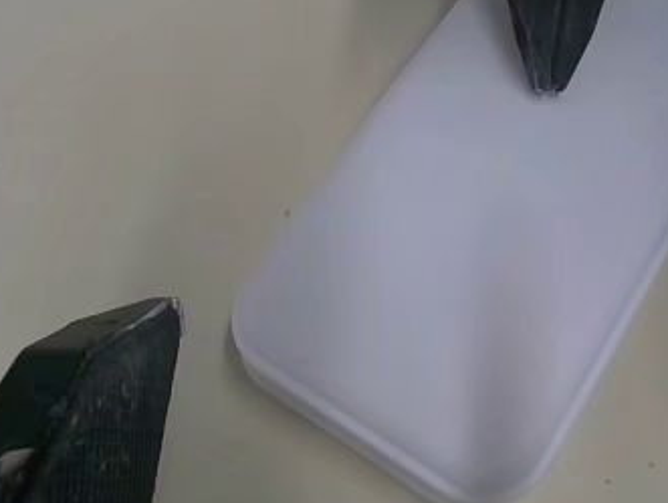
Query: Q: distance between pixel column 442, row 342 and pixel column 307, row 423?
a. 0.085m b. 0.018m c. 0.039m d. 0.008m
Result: c
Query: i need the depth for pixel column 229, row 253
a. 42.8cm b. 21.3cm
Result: b
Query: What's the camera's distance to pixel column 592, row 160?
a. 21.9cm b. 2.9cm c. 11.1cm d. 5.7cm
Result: a
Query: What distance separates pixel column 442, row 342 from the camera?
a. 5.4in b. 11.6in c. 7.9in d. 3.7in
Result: c
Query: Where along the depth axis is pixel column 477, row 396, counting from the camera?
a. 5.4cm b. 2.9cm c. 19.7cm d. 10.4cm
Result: c
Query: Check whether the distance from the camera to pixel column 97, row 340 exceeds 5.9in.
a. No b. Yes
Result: a
